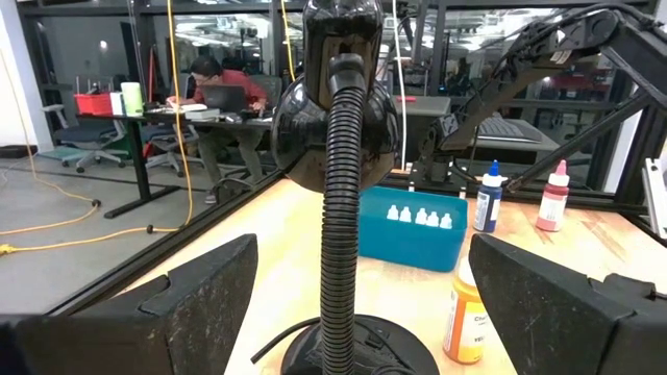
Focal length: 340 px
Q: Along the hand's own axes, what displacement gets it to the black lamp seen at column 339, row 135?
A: left 9 mm / up 18 mm / forward 101 mm
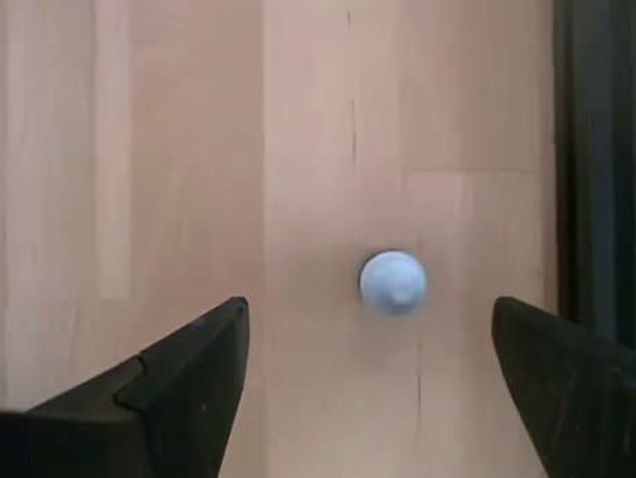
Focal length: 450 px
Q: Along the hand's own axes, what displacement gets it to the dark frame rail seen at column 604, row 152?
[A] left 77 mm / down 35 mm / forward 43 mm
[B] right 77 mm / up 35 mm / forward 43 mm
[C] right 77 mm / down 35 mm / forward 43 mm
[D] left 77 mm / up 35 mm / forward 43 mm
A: [B]
